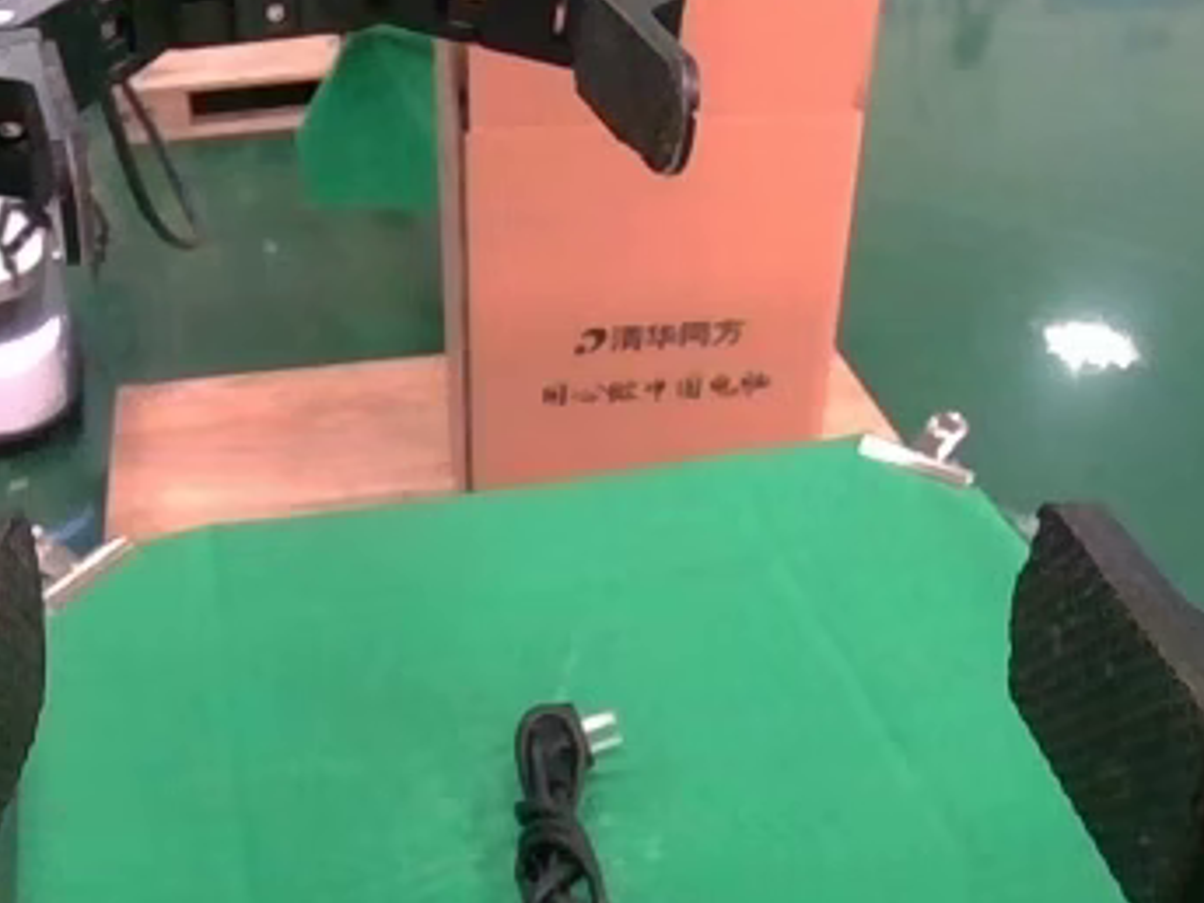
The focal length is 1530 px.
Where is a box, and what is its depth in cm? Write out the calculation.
Pixel: (652, 285)
Opposite edges: (461, 187), (853, 195)
Size in the image = sqrt((853 - 461)^2 + (195 - 187)^2) = 392 px
Actual size ≈ 39.9 cm
Distance = focal length * actual size / size in the image = 1530 * 39.9 / 392 = 155.7 cm
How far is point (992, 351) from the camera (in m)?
2.32
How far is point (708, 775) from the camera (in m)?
0.77
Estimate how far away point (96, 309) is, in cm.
261.9
